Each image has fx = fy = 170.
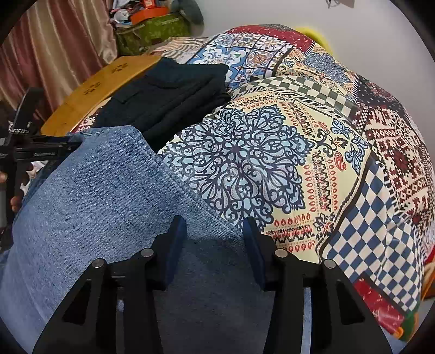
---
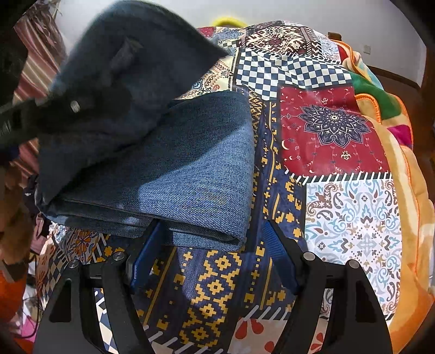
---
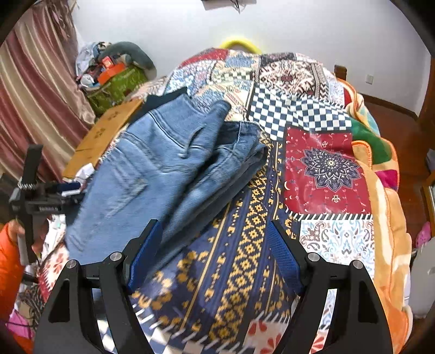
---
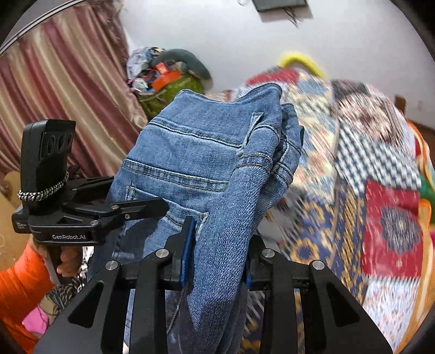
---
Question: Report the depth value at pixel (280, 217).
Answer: around 8.6 inches

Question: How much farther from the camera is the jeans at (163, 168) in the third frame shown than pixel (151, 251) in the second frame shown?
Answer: 2.7 inches

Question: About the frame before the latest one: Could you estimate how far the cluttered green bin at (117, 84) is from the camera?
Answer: around 45.9 inches

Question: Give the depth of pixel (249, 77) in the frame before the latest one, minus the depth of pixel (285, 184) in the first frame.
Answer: 12.4 inches

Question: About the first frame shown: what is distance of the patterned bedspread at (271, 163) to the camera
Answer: around 5.0 inches

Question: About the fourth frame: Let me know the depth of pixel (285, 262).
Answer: around 2.6 inches

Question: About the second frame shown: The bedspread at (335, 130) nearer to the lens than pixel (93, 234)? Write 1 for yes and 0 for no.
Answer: 0

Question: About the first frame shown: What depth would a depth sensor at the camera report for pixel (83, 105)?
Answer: around 15.0 inches

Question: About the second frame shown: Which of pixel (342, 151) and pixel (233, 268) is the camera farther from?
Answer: pixel (342, 151)

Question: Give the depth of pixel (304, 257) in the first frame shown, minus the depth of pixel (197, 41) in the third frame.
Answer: -39.3 inches

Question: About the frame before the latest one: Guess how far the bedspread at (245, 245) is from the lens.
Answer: around 6.5 inches

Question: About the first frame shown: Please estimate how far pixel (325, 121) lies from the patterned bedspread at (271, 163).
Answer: around 3.5 inches

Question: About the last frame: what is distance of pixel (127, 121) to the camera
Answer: around 59.1 inches

